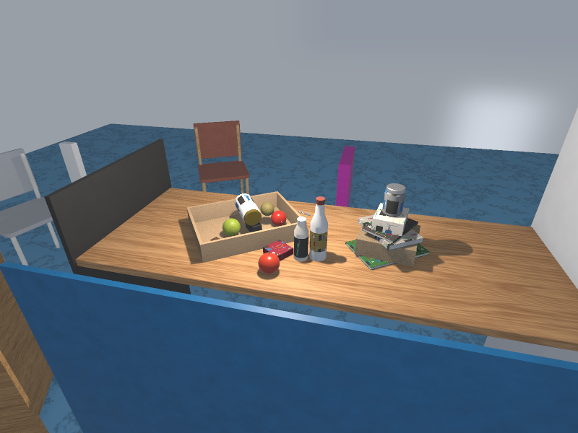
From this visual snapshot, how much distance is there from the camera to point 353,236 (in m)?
1.353

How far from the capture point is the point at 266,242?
127.1cm

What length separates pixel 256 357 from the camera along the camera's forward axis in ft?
2.952

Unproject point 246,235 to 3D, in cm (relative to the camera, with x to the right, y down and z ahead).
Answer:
(-15.0, 6.8, 122.3)

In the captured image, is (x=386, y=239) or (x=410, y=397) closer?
(x=410, y=397)

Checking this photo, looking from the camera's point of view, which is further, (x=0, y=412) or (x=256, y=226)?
(x=256, y=226)

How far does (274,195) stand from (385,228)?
0.553 meters

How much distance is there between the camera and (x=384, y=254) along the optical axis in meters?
1.182

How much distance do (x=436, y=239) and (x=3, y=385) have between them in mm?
1380

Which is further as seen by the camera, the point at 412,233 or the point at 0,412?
the point at 412,233

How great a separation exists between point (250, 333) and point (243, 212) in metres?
0.552

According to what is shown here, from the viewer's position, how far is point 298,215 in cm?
134.7

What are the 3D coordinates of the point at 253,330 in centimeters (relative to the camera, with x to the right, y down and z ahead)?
(-8.7, 28.3, 85.3)

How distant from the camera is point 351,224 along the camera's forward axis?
56.38 inches

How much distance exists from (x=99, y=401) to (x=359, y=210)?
1.245m

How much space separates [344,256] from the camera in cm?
123.5

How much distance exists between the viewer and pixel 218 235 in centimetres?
135.2
